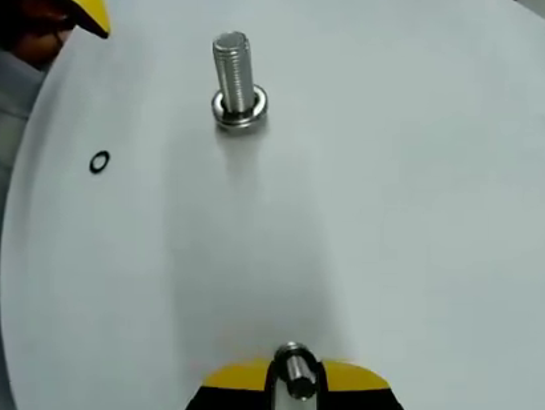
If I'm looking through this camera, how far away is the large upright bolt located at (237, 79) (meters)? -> 0.144 metres
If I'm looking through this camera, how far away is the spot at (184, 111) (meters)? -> 0.191 metres
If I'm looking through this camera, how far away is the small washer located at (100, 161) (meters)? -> 0.179 metres
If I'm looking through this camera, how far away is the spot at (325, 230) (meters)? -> 0.156 metres
